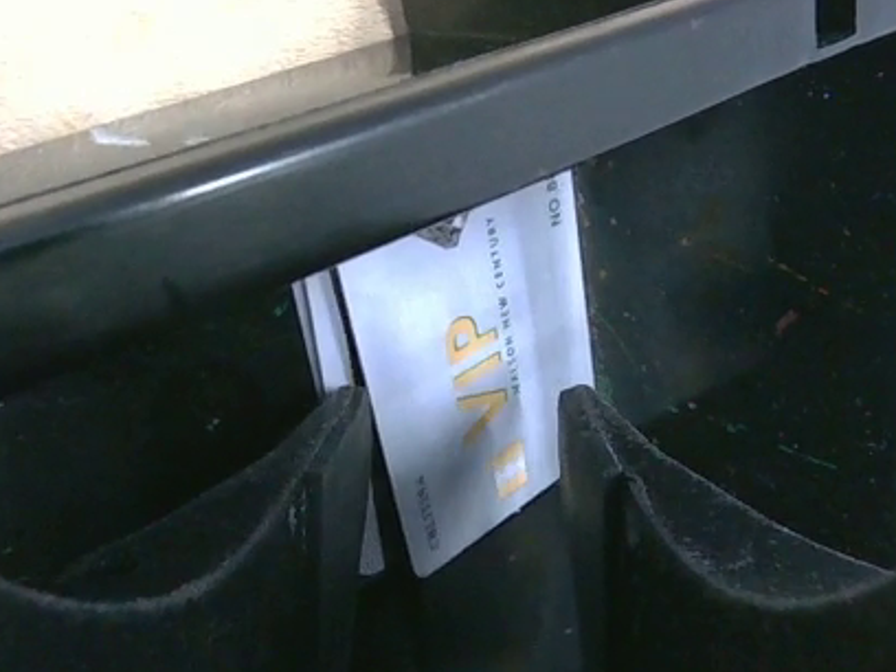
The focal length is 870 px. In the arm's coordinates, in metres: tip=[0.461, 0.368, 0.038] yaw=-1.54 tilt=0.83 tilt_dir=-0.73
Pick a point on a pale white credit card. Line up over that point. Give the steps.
Pale white credit card: at (466, 310)
Spot straight below the gripper: (417, 376)
Offset right in the image ≈ 0.011 m
Offset up in the image ≈ 0.011 m
Image right, in the arm's axes = (cos(yaw), sin(yaw)) = (cos(-1.54), sin(-1.54)) = (0.031, -1.000)
Image up, in the arm's axes = (-sin(yaw), cos(yaw)) = (1.000, 0.031)
Move = offset right × image right + offset up × image up = 0.011 × (0.031, -1.000) + 0.011 × (1.000, 0.031) = (0.011, -0.011) m
Target = tip + move = (0.461, 0.368) + (0.011, -0.011) = (0.472, 0.357) m
Length of the move = √(0.011² + (-0.011)²) = 0.016 m
Lined up before the move (within 0.02 m)? 0.016 < 0.02, so yes
